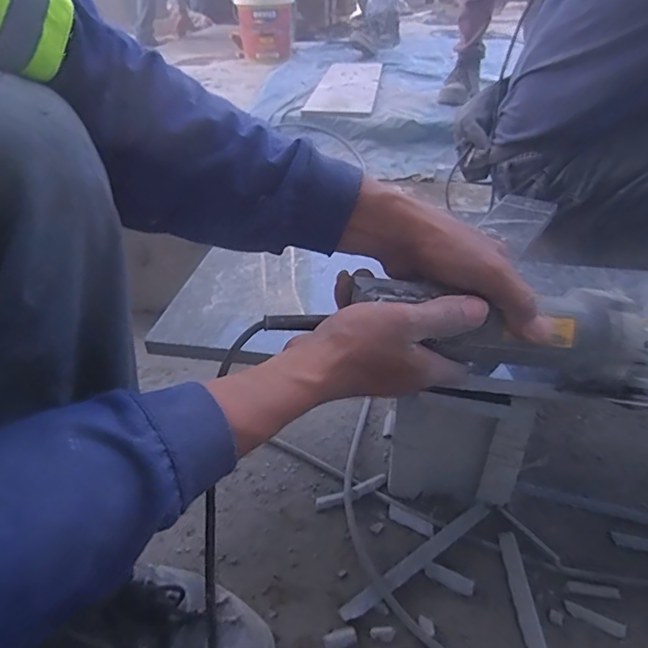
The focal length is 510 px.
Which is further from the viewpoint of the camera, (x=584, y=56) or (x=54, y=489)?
(x=584, y=56)

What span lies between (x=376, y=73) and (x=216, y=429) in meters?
2.508

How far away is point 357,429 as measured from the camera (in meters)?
0.728

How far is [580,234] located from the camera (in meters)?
0.830

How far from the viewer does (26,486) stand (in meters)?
0.240

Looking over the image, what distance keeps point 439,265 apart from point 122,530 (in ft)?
0.857

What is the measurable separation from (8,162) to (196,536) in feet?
1.588

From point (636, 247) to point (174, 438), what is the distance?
0.786 m

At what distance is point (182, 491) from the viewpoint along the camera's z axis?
0.279 meters

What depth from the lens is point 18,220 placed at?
0.262 m

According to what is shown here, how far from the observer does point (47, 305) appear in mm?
288

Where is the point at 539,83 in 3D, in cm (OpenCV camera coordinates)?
(34.9, -39.0, 82.0)

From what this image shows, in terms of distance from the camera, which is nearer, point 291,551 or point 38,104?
point 38,104

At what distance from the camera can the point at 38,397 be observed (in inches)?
12.32

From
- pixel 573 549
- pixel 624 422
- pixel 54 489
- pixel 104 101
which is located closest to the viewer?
pixel 54 489

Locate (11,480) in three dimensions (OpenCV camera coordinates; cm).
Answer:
(-14.9, 7.4, 24.1)

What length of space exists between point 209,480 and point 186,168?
198 mm

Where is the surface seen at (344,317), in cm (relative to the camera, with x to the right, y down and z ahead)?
(1.4, -0.4, 34.0)

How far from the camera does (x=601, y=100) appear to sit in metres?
0.797

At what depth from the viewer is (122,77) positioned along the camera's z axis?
12.33 inches

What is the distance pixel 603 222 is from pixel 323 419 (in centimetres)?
53.8

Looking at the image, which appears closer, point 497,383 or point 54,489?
point 54,489

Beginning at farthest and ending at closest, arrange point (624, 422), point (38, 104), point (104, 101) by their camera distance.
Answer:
point (624, 422), point (104, 101), point (38, 104)
